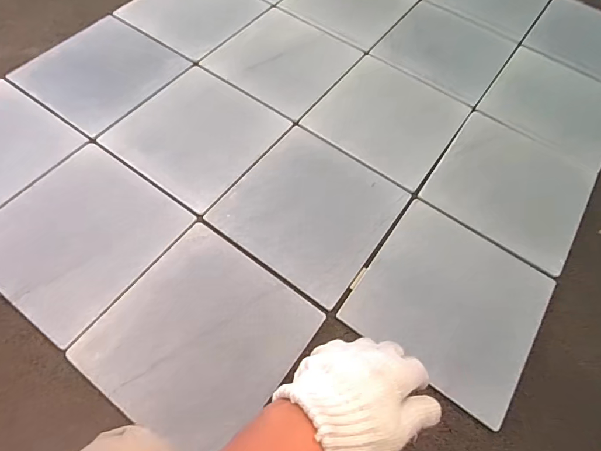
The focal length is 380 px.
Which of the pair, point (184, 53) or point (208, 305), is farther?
point (184, 53)

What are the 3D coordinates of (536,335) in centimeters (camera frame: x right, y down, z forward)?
(40.9, 19.1, 64.9)

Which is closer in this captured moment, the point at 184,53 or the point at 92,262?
the point at 92,262

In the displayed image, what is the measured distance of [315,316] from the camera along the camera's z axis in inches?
26.09

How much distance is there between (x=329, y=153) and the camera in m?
0.827

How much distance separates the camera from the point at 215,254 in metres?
0.706

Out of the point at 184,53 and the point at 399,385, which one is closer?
the point at 399,385

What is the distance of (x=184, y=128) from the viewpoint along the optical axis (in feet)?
2.787

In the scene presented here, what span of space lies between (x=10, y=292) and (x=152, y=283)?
0.234 m

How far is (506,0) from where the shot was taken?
3.827 feet

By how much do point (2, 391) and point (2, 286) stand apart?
17.3 cm

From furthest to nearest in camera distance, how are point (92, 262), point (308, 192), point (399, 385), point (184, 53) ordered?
point (184, 53) > point (308, 192) > point (92, 262) > point (399, 385)

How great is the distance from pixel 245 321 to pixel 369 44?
0.796m

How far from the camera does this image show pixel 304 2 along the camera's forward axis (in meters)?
1.085

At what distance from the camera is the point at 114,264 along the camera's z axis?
689mm

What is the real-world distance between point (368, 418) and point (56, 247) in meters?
0.660

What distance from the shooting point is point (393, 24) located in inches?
40.48

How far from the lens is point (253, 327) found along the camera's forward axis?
2.150ft

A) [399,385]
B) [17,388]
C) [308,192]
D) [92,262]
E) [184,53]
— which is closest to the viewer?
[399,385]

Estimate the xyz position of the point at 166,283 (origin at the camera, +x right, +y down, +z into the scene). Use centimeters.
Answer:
(-23.5, 10.1, 67.8)

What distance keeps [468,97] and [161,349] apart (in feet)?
2.934

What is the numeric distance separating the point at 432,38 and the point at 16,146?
1.076 metres

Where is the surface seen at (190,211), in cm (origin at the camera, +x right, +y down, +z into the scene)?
(-21.4, -2.8, 74.9)
